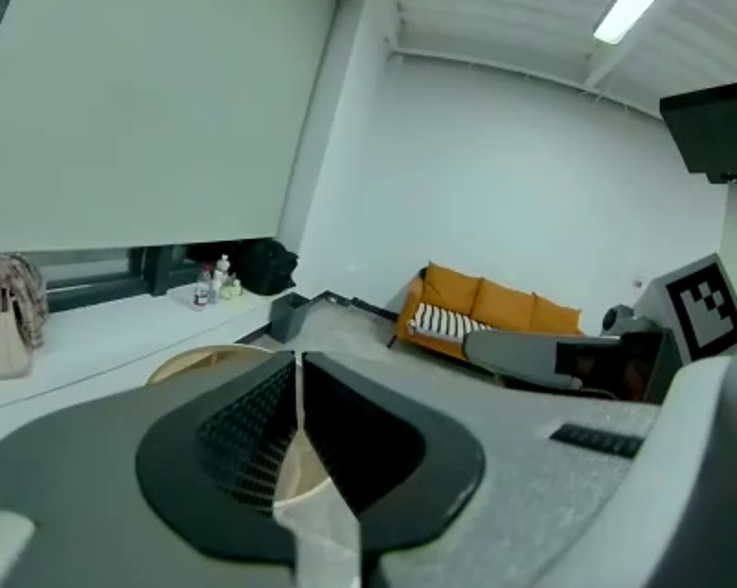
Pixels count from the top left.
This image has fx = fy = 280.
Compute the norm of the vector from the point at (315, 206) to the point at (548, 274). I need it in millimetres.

2242 mm

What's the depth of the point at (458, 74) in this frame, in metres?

2.219 m

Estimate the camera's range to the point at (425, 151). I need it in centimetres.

247.3 cm

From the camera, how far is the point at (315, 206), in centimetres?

186.5 cm

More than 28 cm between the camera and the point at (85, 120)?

Yes

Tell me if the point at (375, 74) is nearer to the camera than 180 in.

Yes

